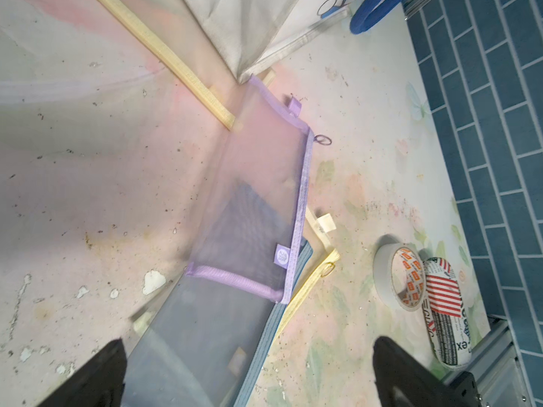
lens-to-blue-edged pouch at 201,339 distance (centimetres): 24
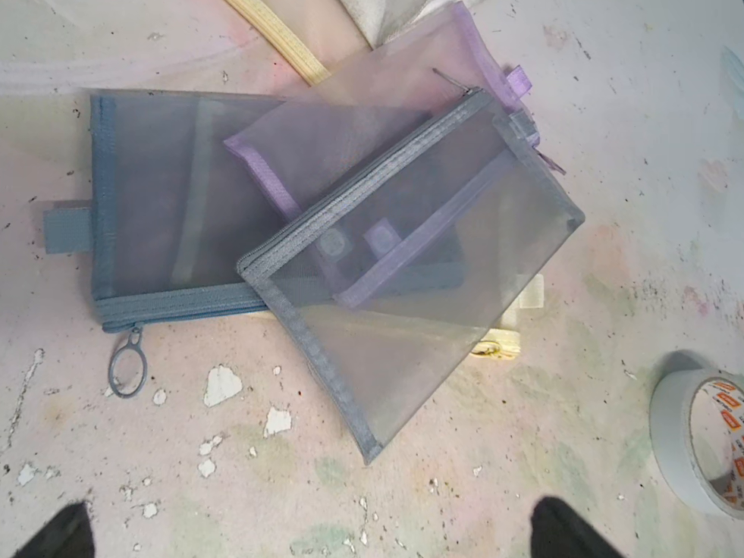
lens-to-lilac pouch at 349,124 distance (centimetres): 33
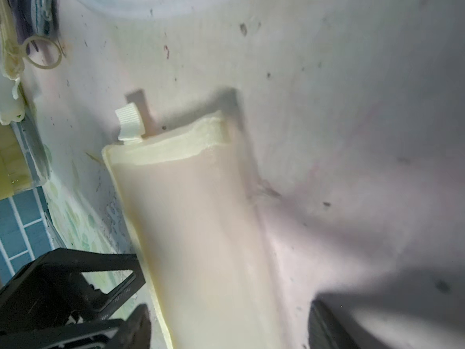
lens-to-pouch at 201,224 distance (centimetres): 12
